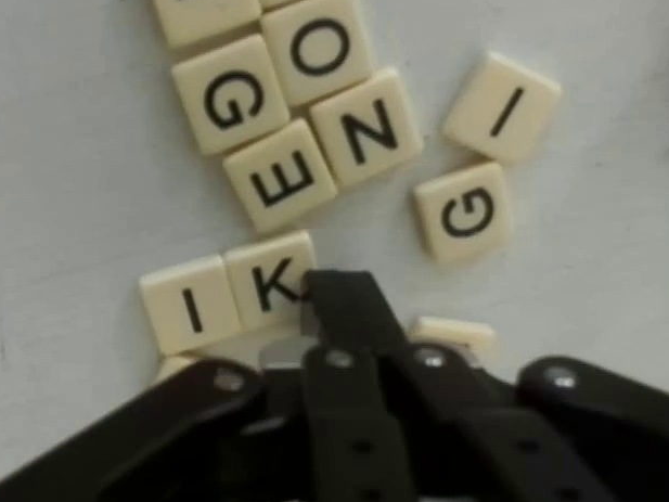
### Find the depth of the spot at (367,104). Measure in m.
0.162 metres

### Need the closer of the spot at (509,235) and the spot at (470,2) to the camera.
the spot at (470,2)

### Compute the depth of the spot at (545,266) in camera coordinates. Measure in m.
0.196 metres

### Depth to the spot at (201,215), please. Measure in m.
0.165 metres

